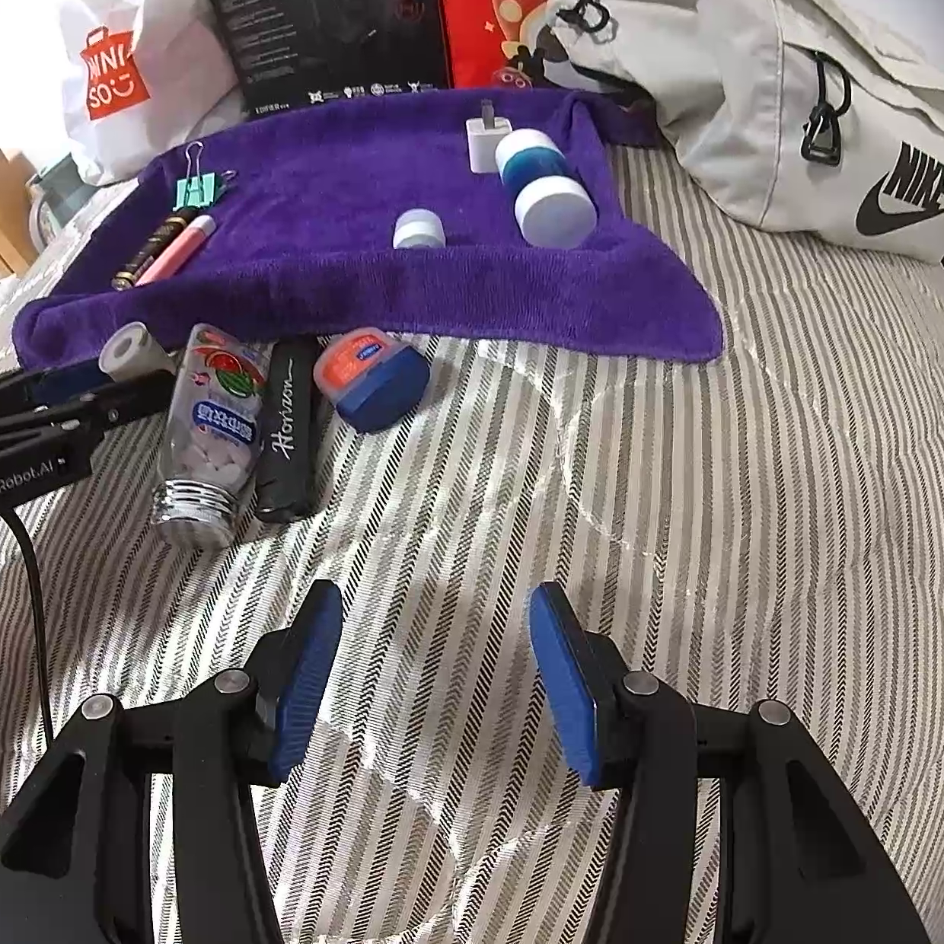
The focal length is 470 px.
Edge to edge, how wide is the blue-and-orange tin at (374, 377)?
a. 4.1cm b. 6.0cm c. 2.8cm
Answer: a
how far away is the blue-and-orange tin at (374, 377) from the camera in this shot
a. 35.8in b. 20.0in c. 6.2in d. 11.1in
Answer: c
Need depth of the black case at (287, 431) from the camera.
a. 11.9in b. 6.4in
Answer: b
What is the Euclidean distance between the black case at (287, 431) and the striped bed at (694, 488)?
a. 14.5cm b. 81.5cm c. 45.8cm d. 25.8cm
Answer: a
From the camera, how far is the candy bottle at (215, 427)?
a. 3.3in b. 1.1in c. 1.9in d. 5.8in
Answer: d
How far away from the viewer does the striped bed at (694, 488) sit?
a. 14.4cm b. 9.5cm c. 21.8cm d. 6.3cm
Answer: a
